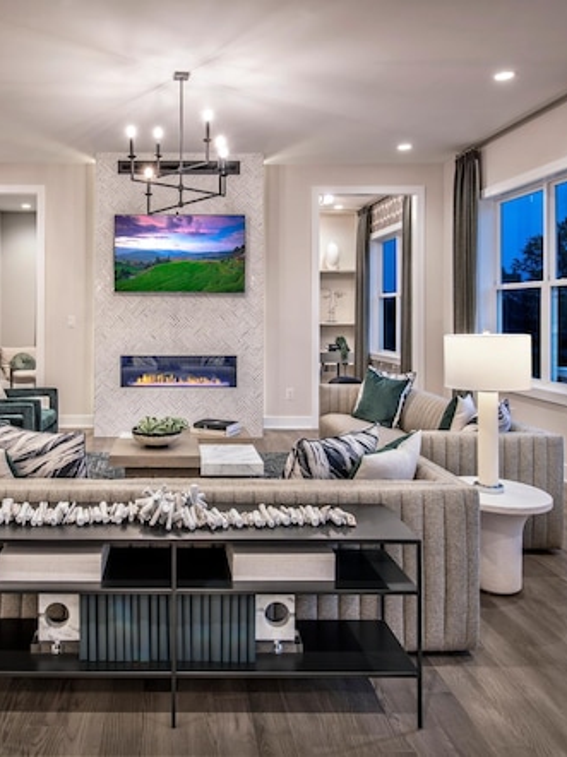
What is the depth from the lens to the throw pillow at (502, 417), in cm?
384.0
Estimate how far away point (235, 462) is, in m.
4.227
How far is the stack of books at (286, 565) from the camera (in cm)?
210.7
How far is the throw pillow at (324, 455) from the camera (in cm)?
267.6
